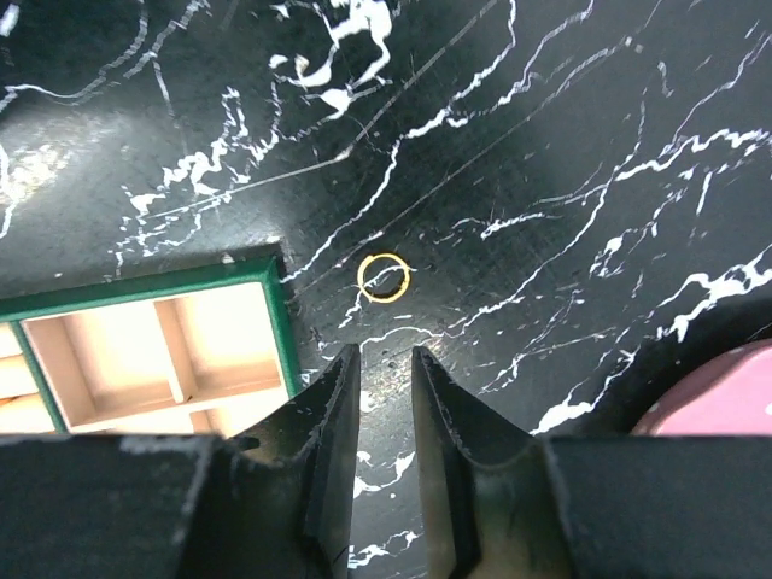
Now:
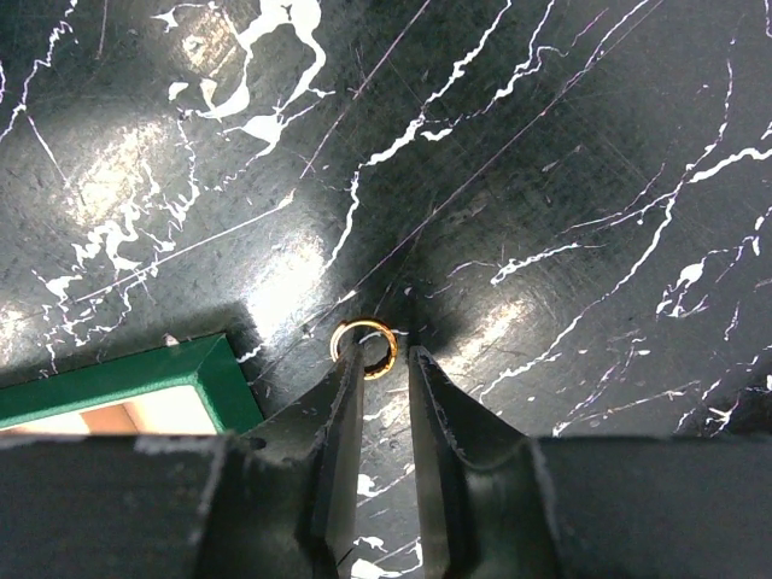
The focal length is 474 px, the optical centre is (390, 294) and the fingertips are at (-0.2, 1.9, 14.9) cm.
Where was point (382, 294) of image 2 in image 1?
[402, 237]
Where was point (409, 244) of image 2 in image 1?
[427, 200]
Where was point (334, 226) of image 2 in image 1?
[375, 179]
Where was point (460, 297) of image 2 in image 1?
[457, 245]
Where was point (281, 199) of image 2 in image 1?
[339, 153]
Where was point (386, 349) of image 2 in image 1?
[398, 281]
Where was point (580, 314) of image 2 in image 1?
[540, 267]
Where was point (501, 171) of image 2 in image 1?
[497, 155]
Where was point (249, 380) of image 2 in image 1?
[286, 299]
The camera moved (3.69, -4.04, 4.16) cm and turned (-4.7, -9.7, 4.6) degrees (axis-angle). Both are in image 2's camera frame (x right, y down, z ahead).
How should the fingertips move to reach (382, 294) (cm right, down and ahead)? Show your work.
Same point in image 1: (402, 237)
Lens distortion: small
With the camera's turn undone = (402, 237) rotated by (4.7, 9.7, -4.6) degrees = (478, 192)
Shift in y = 192 - 294 = -102 px
Pixels from centre = 192 - 294 = -102 px
Depth = (focal length · move down - pixels from centre · move ahead) / shift = (474 · (-4.04) - (-102) · 4.16) / (-102) = (-1914.96 - (-424.32)) / (-102) = -1490.64 / (-102) = 14.6 cm
Right of the camera = (x - centre x) · depth / focal length = (382 - 390) · 14.6 / 474 = -0.2 cm
Down from the camera = (y - centre y) · depth / focal length = (294 - 294) · 14.6 / 474 = 0.0 cm
From the fingertips = (right, down, depth) - fingertips = (-0.2, 0.0, 14.6) - (-0.2, 1.9, 14.9) = (0.0, -1.9, -0.3) cm
Between the fingers? maybe
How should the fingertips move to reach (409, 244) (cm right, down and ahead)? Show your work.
Same point in image 1: (427, 200)
Lens distortion: small
With the camera's turn undone = (427, 200) rotated by (4.7, 9.7, -4.6) degrees = (501, 149)
Shift in y = 149 - 244 = -95 px
Pixels from centre = 149 - 294 = -145 px
Depth = (focal length · move down - pixels from centre · move ahead) / shift = (474 · (-4.04) - (-145) · 4.16) / (-95) = (-1914.96 - (-603.2)) / (-95) = -1311.76 / (-95) = 13.8 cm
Right of the camera = (x - centre x) · depth / focal length = (409 - 390) · 13.8 / 474 = 0.6 cm
Down from the camera = (y - centre y) · depth / focal length = (244 - 294) · 13.8 / 474 = -1.5 cm
From the fingertips = (right, down, depth) - fingertips = (0.6, -1.5, 13.8) - (-0.2, 1.9, 14.9) = (0.8, -3.4, -1.1) cm
Between the fingers? no
